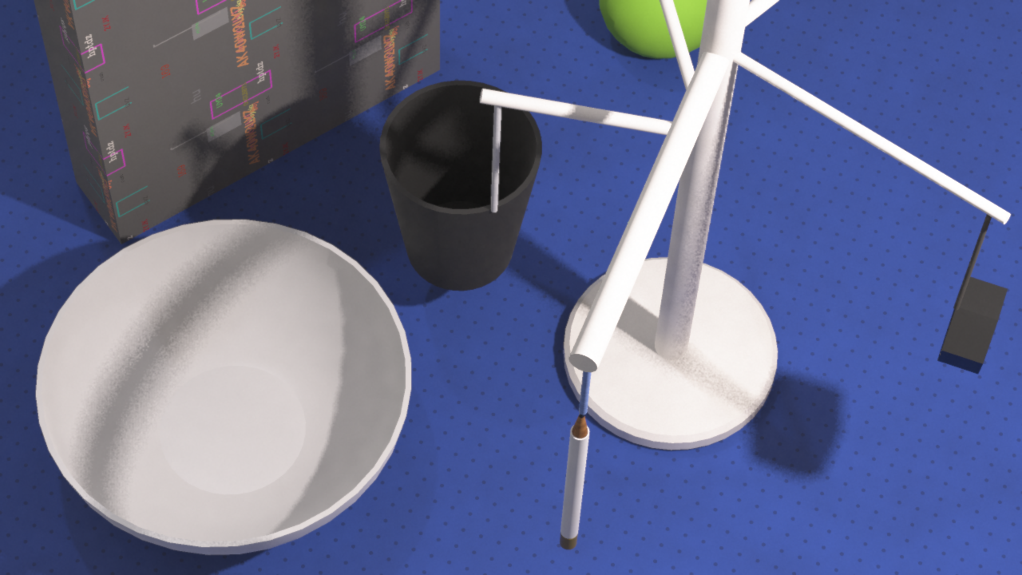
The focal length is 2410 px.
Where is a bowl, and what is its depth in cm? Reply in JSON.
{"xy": [223, 386], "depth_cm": 133.4}
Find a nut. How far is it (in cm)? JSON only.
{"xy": [972, 326], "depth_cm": 112.6}
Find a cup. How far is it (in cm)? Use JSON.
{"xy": [457, 175], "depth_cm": 133.0}
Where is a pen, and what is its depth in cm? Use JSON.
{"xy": [574, 483], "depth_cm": 111.8}
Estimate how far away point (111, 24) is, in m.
1.23
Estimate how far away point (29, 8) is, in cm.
147.1
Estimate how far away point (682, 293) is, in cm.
127.8
